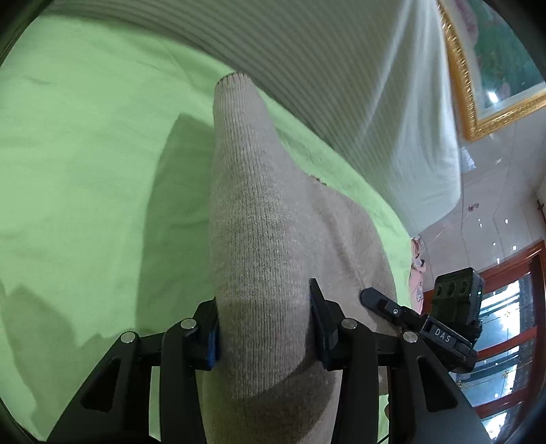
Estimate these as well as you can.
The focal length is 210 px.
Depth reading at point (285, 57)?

0.206 m

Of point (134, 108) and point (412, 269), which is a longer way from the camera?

Point (412, 269)

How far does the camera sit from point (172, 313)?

0.141 m

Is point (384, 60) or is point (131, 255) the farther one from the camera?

Point (384, 60)

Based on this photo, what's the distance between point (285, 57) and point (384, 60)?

0.136 m

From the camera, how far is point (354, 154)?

0.364 m

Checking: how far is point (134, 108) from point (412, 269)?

1.751 m

